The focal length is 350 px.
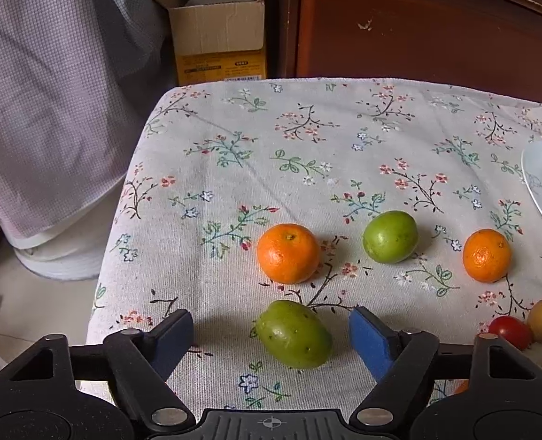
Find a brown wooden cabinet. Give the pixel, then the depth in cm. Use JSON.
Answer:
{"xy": [436, 23], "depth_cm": 29.0}

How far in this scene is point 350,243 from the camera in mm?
207

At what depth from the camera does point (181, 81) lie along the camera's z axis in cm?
47.1

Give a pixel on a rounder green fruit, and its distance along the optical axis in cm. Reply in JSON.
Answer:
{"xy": [390, 235], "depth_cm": 18.1}

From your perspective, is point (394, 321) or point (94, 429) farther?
point (394, 321)

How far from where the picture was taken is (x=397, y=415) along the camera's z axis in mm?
58

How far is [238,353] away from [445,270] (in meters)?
0.13

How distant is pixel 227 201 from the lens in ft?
0.74

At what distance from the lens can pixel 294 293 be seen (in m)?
0.18

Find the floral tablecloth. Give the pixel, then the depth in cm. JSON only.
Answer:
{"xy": [225, 131], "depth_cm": 27.9}

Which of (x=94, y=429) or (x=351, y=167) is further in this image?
(x=351, y=167)

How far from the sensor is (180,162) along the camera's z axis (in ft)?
0.81

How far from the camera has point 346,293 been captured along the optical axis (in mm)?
182

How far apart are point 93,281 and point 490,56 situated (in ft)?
2.23

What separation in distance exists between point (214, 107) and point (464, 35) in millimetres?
275

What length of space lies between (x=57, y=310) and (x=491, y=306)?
610mm

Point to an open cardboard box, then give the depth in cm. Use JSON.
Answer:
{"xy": [216, 32], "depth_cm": 40.9}

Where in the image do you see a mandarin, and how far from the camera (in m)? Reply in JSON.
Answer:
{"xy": [289, 253], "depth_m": 0.173}

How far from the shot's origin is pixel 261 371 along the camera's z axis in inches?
5.95

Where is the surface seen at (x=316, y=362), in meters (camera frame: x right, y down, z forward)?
(0.020, 0.062, 0.142)

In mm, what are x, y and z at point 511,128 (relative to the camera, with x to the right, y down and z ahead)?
(257, -101, 303)

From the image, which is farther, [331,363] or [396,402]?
[331,363]

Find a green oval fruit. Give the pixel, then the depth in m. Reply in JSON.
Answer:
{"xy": [294, 339], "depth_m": 0.141}
